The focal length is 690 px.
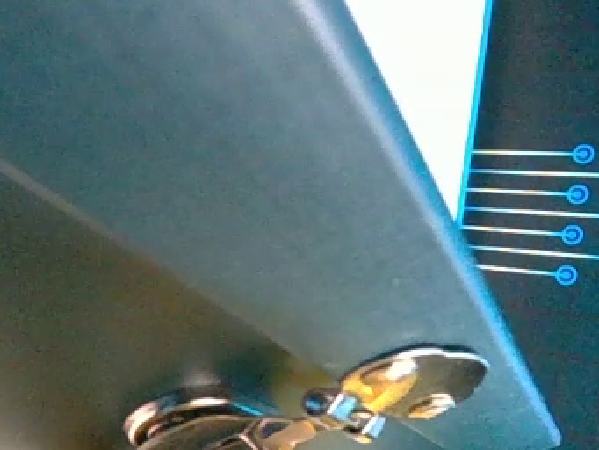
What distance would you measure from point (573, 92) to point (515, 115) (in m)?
0.05

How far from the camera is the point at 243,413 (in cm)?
7.2

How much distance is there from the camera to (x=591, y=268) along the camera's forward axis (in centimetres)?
64.0

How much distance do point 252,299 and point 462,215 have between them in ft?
2.14

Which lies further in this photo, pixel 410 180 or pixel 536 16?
pixel 536 16

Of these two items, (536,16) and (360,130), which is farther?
(536,16)

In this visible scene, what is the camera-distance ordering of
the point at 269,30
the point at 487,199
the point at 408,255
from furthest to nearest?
the point at 487,199 > the point at 408,255 > the point at 269,30

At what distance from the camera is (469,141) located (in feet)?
2.23

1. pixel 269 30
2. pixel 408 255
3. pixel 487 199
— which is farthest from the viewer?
pixel 487 199

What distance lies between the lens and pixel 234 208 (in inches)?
1.91

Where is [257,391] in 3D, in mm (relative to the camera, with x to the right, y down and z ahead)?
(-5, 18, 75)

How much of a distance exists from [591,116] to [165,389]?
0.67 m

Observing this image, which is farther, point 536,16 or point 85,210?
point 536,16

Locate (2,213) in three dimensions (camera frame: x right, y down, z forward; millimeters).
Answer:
(-19, -1, 43)

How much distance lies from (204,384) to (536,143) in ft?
2.15

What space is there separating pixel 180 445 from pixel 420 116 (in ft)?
1.49

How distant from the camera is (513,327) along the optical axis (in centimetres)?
65.7

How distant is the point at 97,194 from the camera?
4.4 cm

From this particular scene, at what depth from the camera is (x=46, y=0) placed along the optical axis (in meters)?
0.03

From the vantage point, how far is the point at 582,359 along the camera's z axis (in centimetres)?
62.8

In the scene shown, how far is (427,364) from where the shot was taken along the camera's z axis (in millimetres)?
72

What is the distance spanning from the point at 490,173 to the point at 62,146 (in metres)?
0.68

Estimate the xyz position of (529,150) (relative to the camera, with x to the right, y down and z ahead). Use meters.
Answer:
(0.213, -0.068, 0.681)
